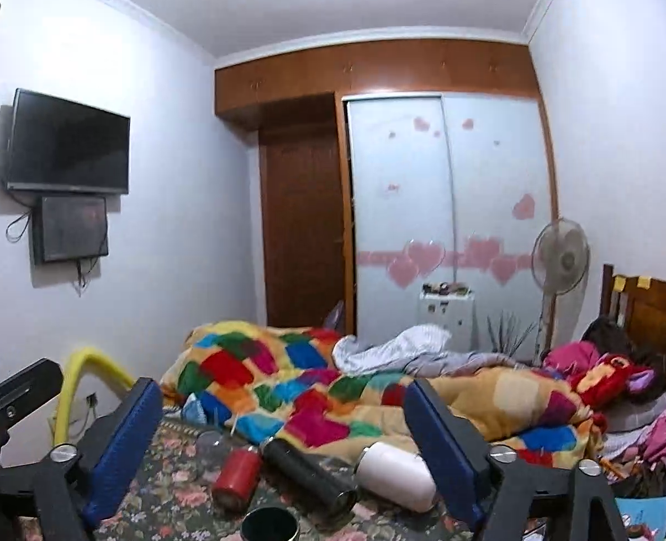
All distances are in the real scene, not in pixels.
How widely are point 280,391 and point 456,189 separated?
1.82 meters

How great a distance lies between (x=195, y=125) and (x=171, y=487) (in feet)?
7.96

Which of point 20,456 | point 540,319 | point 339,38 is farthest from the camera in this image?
point 339,38

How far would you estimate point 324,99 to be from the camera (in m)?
2.44

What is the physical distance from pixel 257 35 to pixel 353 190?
1416mm

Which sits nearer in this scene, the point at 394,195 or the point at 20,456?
the point at 20,456

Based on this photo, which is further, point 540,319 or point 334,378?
point 540,319

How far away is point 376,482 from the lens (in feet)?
1.48

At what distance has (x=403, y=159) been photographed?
2.28 m

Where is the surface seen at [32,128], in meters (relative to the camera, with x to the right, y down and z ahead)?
(-1.172, -0.619, 0.888)

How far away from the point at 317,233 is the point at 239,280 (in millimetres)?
811

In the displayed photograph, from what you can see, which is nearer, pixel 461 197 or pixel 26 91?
pixel 26 91

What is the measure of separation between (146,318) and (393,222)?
170.9cm

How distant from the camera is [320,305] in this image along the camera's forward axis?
311.9cm

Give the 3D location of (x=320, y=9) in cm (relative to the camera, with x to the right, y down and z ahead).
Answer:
(0.1, -176.6, 181.1)

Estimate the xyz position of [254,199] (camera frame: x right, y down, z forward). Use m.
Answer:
(-0.739, -0.687, 3.171)

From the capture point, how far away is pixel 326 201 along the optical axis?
3017 mm

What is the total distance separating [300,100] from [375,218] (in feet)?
3.58

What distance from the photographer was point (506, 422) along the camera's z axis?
714 mm

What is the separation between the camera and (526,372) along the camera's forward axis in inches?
31.48

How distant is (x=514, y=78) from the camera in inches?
78.17

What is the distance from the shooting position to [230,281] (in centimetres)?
276.5

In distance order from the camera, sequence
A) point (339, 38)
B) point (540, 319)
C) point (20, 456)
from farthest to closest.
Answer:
point (339, 38)
point (540, 319)
point (20, 456)
